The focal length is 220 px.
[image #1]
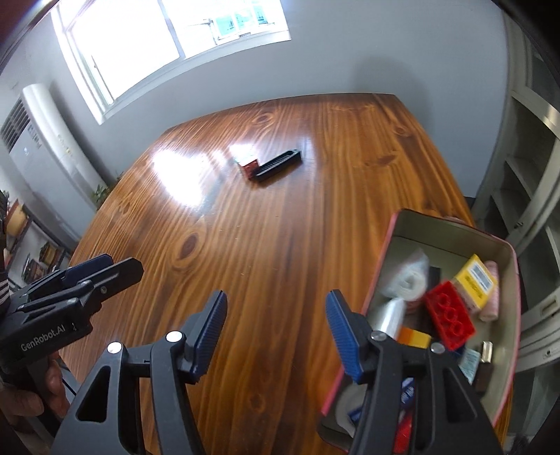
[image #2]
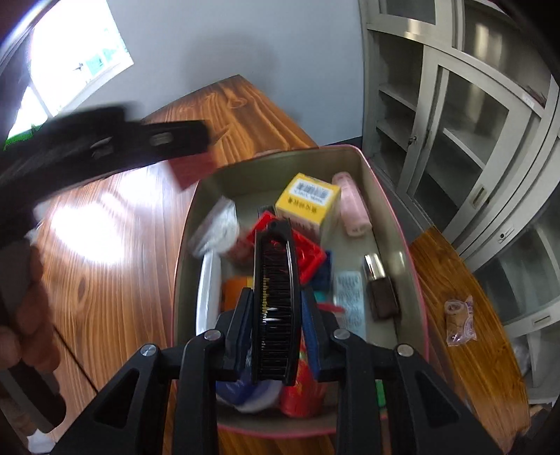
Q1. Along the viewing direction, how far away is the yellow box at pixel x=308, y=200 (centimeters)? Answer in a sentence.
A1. The estimated depth of the yellow box at pixel x=308, y=200 from the camera is 18.1 centimetres.

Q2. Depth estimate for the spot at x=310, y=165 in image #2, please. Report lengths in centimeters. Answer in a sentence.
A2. From where the picture was taken, the spot at x=310, y=165 in image #2 is about 23.7 centimetres away.

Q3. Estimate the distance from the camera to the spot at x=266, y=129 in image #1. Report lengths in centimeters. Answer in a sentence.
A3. Along the camera's viewing axis, the spot at x=266, y=129 in image #1 is 51.4 centimetres out.

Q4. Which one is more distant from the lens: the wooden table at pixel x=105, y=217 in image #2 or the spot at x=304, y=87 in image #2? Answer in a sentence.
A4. Comparing the spot at x=304, y=87 in image #2 and the wooden table at pixel x=105, y=217 in image #2, the more distant object is the spot at x=304, y=87 in image #2.

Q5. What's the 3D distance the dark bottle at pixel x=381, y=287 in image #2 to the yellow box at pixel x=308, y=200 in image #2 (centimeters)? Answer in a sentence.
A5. Measured in 3D, the distance from the dark bottle at pixel x=381, y=287 in image #2 to the yellow box at pixel x=308, y=200 in image #2 is 9.9 centimetres.

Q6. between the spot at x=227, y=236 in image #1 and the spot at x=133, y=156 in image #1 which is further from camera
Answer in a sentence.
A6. Of the spot at x=227, y=236 in image #1 and the spot at x=133, y=156 in image #1, the one farther from the camera is the spot at x=133, y=156 in image #1.

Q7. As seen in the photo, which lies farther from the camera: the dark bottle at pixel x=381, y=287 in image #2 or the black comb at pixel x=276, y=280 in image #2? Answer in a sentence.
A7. Of the dark bottle at pixel x=381, y=287 in image #2 and the black comb at pixel x=276, y=280 in image #2, the more remote from the camera is the dark bottle.

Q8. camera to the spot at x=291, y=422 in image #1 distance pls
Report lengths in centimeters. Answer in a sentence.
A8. The camera sees the spot at x=291, y=422 in image #1 at a depth of 15.9 centimetres.

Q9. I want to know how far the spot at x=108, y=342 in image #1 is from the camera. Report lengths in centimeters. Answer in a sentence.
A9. The range from the camera to the spot at x=108, y=342 in image #1 is 25.6 centimetres.

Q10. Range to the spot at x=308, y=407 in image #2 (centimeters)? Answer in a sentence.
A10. The camera is separated from the spot at x=308, y=407 in image #2 by 12.2 centimetres.

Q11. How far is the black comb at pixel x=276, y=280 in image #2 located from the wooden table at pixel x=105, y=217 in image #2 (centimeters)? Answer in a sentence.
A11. distance from the black comb at pixel x=276, y=280 in image #2 to the wooden table at pixel x=105, y=217 in image #2 is roughly 41.1 centimetres

